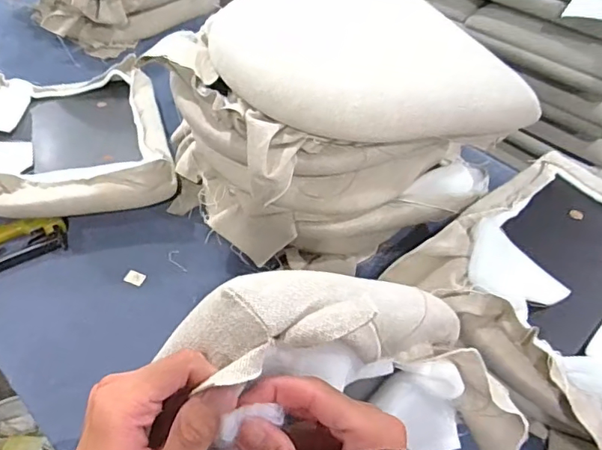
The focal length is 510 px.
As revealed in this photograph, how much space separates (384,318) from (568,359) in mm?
472

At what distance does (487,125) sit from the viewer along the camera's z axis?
0.84 metres

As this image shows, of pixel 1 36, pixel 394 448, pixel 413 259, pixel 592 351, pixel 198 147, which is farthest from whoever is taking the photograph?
pixel 1 36

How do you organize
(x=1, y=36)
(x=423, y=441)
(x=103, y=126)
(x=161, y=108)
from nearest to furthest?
(x=423, y=441), (x=103, y=126), (x=161, y=108), (x=1, y=36)

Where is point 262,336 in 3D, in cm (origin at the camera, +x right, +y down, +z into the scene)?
(-2.2, 5.9, 27.1)

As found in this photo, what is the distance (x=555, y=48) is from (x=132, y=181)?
1099mm

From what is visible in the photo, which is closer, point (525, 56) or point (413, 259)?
point (413, 259)

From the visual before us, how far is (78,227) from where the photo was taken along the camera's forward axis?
95.0 cm

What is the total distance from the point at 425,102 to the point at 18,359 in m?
0.77

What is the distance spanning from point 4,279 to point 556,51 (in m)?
1.38

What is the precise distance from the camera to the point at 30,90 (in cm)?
111.4

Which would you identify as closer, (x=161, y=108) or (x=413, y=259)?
(x=413, y=259)

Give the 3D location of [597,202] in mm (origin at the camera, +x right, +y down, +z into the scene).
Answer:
(511, -39, 991)

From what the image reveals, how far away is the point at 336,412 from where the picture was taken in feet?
0.88

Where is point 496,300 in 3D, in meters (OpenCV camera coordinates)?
(0.268, 0.108, 0.774)

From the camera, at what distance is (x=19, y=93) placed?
1094 millimetres

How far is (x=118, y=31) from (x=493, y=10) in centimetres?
102.0

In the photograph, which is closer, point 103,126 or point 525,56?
point 103,126

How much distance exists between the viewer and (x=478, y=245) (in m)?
0.82

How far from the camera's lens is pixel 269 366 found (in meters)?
0.28

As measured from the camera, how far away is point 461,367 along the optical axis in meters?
0.53

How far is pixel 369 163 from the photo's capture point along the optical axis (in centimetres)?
82.8

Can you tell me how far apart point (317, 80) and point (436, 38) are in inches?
14.76
